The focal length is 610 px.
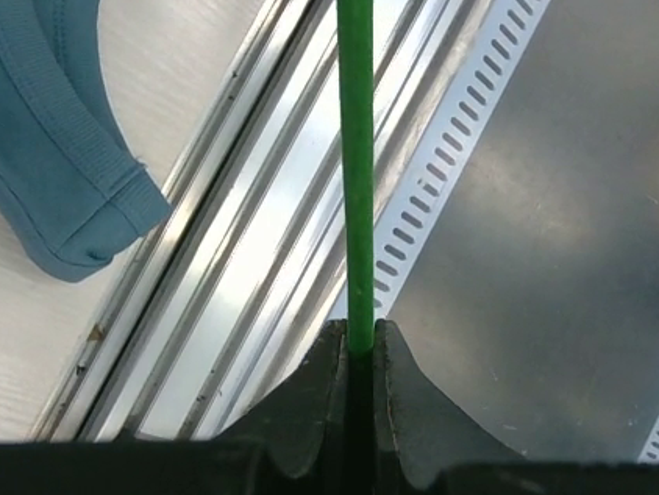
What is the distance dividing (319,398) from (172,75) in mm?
238

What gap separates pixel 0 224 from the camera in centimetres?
27.2

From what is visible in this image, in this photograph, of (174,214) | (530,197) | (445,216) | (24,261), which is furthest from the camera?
(530,197)

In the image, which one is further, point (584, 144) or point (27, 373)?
point (584, 144)

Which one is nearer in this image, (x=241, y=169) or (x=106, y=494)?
(x=106, y=494)

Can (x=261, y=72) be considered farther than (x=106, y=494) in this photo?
Yes

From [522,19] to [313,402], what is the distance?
14.10 inches

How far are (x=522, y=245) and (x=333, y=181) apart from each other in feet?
0.521

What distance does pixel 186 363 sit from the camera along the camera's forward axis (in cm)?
32.6

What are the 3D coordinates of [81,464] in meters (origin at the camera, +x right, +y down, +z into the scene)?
(-0.014, 0.012, 0.034)

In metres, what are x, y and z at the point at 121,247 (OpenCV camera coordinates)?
(-0.091, 0.000, 0.270)

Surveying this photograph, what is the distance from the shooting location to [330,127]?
0.337 m

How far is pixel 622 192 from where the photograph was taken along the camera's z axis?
1.517 ft

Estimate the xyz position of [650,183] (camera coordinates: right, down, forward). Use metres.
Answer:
(0.258, -0.051, 0.477)

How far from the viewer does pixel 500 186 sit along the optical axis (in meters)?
0.402

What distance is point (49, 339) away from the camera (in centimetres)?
29.1

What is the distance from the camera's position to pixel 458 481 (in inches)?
1.27

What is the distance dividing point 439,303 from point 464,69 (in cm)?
14.9

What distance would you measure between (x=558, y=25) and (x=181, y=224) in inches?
10.88

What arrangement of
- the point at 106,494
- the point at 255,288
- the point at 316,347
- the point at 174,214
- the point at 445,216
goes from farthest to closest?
the point at 445,216
the point at 255,288
the point at 174,214
the point at 316,347
the point at 106,494

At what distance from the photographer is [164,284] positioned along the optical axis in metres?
0.315

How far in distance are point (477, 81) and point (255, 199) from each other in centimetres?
16.0

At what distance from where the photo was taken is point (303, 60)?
322 millimetres
